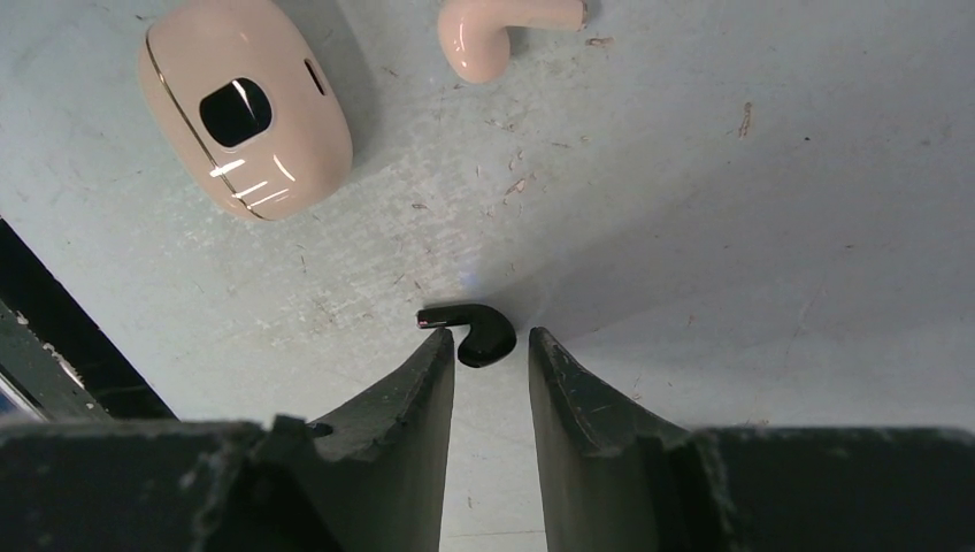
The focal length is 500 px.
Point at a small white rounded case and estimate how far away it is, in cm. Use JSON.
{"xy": [242, 102], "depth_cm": 11.2}
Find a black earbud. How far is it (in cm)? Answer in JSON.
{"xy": [489, 342], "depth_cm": 15.0}
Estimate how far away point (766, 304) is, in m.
0.129
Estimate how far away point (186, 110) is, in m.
0.116
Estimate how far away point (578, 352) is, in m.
0.149
